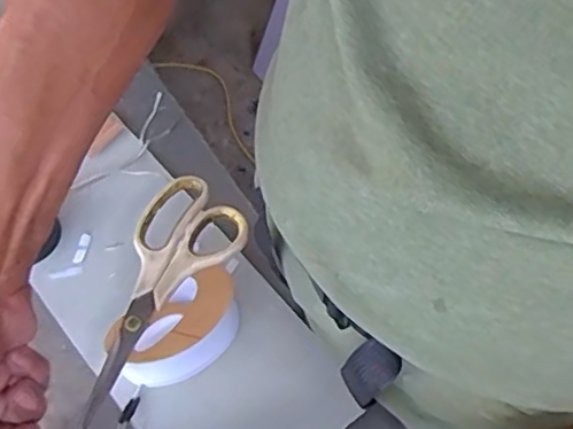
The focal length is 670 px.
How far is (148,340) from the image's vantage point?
449mm

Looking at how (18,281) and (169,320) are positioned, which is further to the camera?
(169,320)

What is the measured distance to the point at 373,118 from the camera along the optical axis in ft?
0.868

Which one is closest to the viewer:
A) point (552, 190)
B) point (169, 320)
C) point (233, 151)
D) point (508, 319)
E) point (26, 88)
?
point (552, 190)

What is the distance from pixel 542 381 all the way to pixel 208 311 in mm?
236

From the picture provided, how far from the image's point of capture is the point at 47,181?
355 millimetres

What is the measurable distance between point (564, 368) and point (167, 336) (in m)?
0.259

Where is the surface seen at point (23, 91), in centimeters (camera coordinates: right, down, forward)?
(-13.3, -6.2, 34.1)

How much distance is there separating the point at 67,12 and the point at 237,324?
0.828 feet

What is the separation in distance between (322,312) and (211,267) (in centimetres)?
11.4

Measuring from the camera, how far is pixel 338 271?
31.3 centimetres

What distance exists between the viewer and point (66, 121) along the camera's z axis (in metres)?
0.353

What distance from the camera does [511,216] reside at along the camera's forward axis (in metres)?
0.242

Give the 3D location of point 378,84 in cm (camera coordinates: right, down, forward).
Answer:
(3.7, -5.2, 26.6)

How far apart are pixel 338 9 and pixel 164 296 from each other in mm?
253

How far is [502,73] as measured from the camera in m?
0.247

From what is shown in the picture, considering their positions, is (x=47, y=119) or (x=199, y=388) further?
(x=199, y=388)

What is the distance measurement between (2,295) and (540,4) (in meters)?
0.286

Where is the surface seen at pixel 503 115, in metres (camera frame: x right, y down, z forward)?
(0.083, -0.038, 0.252)

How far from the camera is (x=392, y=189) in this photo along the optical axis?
26.0 centimetres

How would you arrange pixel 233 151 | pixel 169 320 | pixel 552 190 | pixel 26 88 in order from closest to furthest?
pixel 552 190, pixel 26 88, pixel 169 320, pixel 233 151

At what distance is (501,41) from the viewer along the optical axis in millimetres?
241
